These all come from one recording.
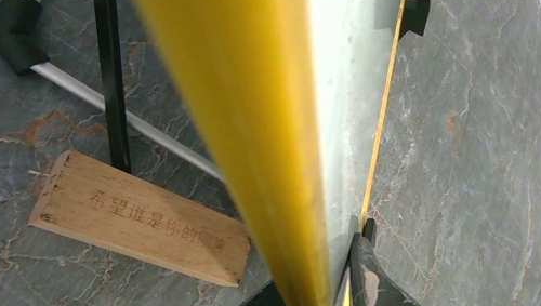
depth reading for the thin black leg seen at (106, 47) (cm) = 17.9
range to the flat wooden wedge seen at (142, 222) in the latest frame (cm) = 16.8
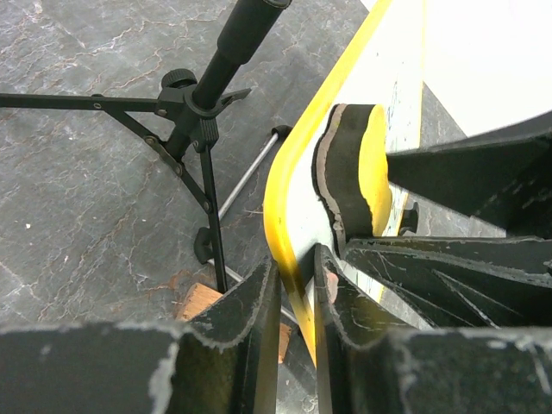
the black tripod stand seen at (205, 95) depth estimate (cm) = 21.2
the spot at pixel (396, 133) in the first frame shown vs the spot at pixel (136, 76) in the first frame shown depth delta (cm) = 9.3
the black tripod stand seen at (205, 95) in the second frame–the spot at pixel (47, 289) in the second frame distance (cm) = 13.8
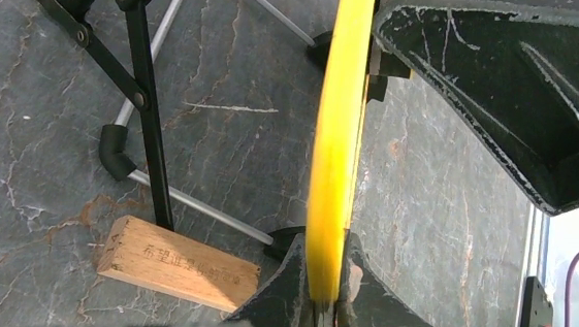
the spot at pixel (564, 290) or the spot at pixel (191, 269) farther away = spot at pixel (564, 290)
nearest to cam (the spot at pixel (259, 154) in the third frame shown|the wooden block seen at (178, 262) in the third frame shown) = wooden block seen at (178, 262) in the third frame shown
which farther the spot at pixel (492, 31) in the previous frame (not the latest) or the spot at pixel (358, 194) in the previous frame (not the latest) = spot at pixel (492, 31) in the previous frame (not the latest)
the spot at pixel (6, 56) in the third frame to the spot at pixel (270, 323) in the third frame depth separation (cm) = 11.8
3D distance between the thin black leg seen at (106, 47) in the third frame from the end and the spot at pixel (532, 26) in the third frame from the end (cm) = 43.4
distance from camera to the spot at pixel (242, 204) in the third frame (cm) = 25.6
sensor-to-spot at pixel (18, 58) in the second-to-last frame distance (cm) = 25.5
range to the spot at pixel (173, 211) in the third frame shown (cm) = 22.6
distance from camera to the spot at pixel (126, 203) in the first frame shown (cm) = 16.5
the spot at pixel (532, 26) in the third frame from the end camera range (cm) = 45.1
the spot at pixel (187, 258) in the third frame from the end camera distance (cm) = 17.6
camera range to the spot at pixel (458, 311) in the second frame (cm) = 14.0
